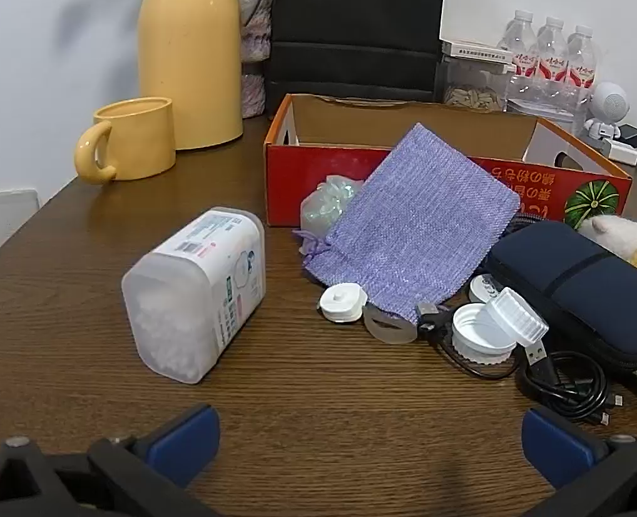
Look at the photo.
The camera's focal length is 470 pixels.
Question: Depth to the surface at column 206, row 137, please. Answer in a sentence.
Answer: The depth of the surface at column 206, row 137 is 22.5 inches.

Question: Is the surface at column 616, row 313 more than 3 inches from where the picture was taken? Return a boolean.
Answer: true

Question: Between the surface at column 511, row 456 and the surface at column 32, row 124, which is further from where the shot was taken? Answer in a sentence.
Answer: Between the surface at column 32, row 124 and the surface at column 511, row 456, the more distant from the lens is the surface at column 32, row 124.

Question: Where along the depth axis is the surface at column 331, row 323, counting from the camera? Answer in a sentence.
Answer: The surface at column 331, row 323 lies at roughly 11.0 inches from the camera.

